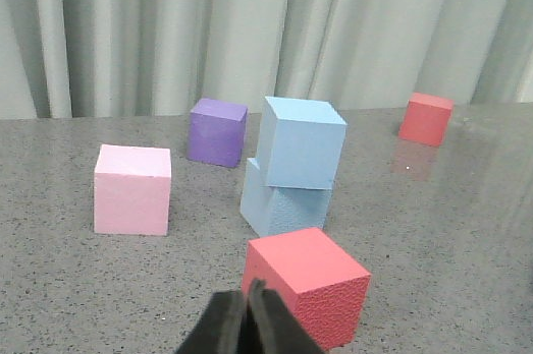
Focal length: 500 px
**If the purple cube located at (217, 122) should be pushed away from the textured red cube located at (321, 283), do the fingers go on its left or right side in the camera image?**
Right

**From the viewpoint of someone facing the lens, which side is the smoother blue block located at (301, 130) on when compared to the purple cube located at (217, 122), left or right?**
Left

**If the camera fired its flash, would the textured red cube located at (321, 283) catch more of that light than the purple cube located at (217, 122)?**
Yes

